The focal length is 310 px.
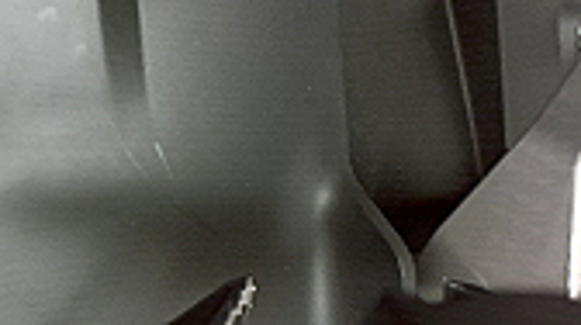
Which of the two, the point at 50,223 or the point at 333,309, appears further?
the point at 333,309

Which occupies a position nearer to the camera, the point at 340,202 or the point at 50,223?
the point at 50,223

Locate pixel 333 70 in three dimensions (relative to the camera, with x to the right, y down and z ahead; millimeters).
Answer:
(31, -65, 200)

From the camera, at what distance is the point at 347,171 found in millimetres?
201

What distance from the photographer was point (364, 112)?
0.829 ft

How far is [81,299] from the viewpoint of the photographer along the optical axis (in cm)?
13.4

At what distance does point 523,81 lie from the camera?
30.5 cm

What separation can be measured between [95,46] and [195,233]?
0.320 feet

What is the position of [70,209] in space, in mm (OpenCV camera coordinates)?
(-93, 16, 133)

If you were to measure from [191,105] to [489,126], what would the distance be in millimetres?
283

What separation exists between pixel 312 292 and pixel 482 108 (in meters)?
0.25

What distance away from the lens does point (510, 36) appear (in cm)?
29.5

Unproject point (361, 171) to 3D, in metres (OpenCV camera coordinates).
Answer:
(0.060, 0.000, 0.245)

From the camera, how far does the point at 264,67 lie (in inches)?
7.03

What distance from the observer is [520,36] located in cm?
30.4

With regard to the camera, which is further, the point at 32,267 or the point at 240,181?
the point at 240,181

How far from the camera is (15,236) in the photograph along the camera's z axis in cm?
12.4

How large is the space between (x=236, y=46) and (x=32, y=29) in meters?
0.09

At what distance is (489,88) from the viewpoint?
297 millimetres

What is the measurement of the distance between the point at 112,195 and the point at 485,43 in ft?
1.12

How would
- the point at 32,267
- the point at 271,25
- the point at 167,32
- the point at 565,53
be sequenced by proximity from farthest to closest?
the point at 565,53 → the point at 271,25 → the point at 167,32 → the point at 32,267

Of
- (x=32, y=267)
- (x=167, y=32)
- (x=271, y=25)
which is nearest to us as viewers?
(x=32, y=267)

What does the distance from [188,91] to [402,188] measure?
19.1 centimetres
